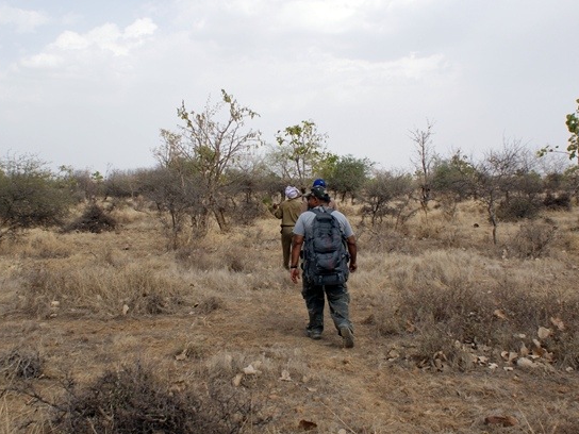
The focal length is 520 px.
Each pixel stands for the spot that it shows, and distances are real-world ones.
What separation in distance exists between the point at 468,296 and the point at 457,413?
88.7 inches

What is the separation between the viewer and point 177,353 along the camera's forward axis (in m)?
4.87

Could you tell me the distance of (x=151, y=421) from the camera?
277 centimetres

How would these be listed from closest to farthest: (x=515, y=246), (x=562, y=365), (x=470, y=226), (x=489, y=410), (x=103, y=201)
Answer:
(x=489, y=410)
(x=562, y=365)
(x=515, y=246)
(x=470, y=226)
(x=103, y=201)

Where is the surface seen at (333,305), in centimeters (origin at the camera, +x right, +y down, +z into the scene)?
(45, 90, 523)

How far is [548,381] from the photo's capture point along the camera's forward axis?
4.09 meters

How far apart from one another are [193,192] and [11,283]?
693 centimetres

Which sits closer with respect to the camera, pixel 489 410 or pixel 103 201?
pixel 489 410

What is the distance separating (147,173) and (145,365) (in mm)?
22734

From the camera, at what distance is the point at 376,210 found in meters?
16.5

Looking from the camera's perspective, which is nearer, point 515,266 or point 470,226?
point 515,266

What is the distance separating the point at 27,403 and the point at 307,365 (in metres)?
2.20

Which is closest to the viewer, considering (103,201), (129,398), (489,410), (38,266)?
(129,398)

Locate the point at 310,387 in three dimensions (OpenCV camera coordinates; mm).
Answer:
(162, 1334, 4039)

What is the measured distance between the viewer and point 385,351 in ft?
16.2

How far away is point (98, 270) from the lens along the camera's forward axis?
7.53m

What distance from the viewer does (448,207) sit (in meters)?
21.4

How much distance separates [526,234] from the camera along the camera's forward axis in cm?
1141

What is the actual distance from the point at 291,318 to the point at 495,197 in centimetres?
1222

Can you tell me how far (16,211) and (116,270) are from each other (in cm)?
806

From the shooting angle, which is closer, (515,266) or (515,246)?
(515,266)

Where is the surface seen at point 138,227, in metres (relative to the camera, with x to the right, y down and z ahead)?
(-5.55, 0.38, 19.07)

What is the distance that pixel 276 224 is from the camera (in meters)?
19.1
